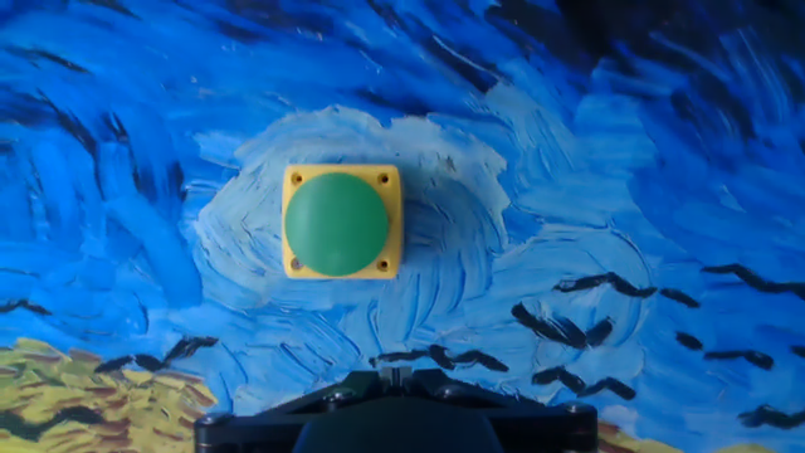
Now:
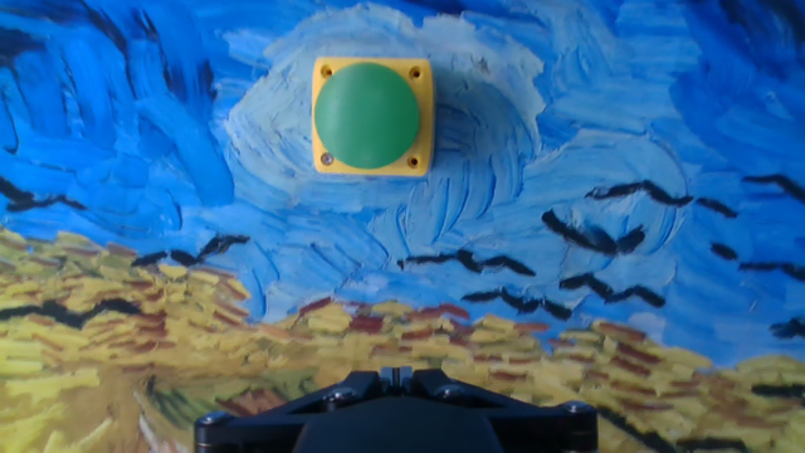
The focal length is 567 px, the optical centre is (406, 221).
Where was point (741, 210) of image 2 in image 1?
[702, 300]
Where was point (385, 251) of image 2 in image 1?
[357, 349]
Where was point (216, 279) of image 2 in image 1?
[183, 384]
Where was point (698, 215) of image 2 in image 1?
[662, 306]
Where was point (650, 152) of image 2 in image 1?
[613, 245]
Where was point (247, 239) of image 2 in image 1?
[215, 341]
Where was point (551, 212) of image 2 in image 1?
[520, 305]
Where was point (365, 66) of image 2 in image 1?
[334, 175]
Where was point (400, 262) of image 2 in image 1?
[372, 360]
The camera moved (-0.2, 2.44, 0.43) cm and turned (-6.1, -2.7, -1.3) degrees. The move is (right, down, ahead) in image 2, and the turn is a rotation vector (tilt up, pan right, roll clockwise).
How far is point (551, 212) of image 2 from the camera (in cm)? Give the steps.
In image 1: (520, 305)
Lens distortion: small
With the camera's turn undone = (520, 305) rotated by (6.1, 2.7, 1.3) degrees = (546, 247)
Parallax in y = 247 − 212 = 35 px
Pixels from centre = 247 − 221 = 26 px
Depth = (focal length × move down − pixels from centre × move ahead) ÷ parallax = (567 × 2.44 − 26 × 0.43) ÷ 35 = (1383.48 − 11.18) ÷ 35 = 1372.3 ÷ 35 = 39.2 cm
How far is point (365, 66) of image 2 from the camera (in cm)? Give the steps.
In image 1: (334, 175)
Lens distortion: small
With the camera's turn undone = (334, 175) rotated by (6.1, 2.7, 1.3) degrees = (362, 112)
Parallax in y = 112 − 66 = 46 px
Pixels from centre = 112 − 221 = -109 px
Depth = (focal length × move down − pixels from centre × move ahead) ÷ parallax = (567 × 2.44 − (-109) × 0.43) ÷ 46 = (1383.48 − (-46.87)) ÷ 46 = 1430.35 ÷ 46 = 31.1 cm
